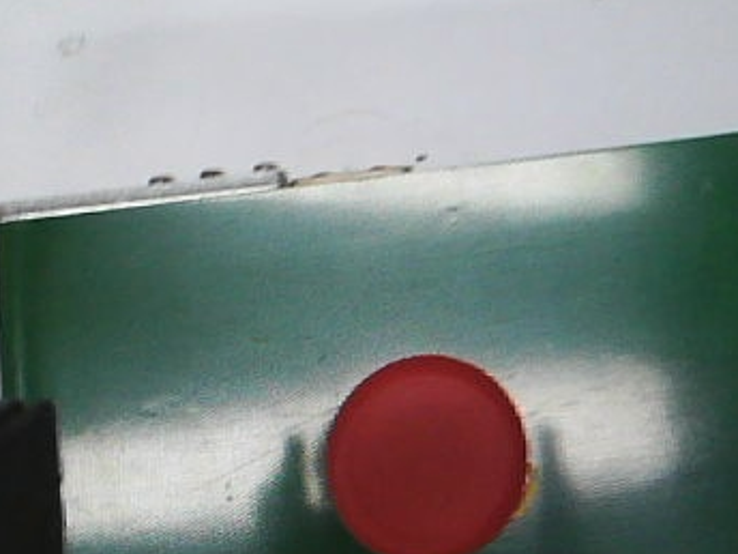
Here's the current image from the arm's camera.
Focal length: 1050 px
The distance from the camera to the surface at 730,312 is 26.9 centimetres.
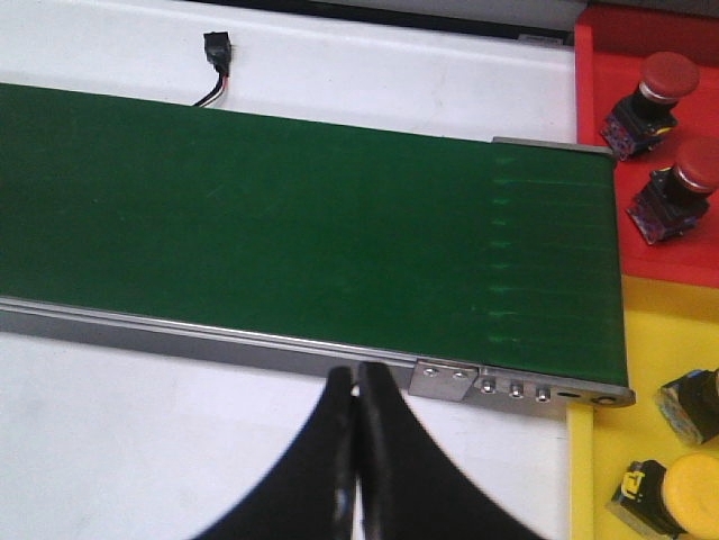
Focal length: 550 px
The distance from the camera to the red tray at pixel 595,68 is 47.5 centimetres.
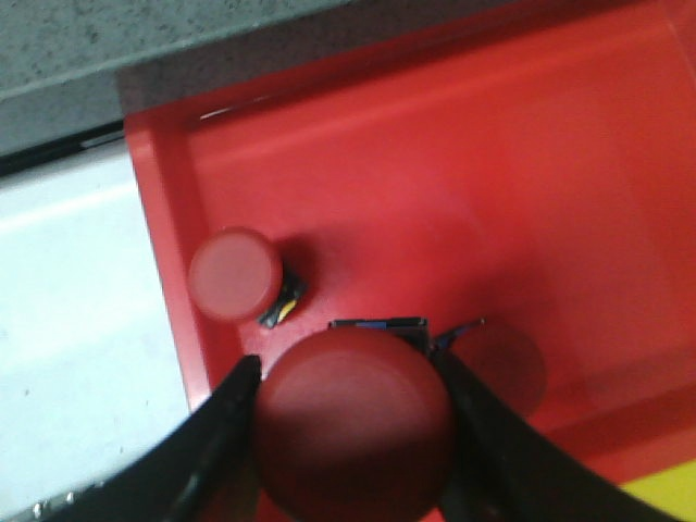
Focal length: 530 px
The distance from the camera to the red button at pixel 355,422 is 8.4 centimetres.
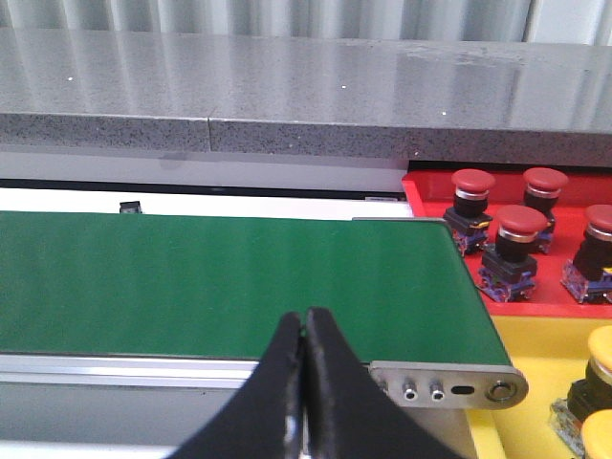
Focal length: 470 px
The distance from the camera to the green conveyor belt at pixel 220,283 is 30.1 centimetres.
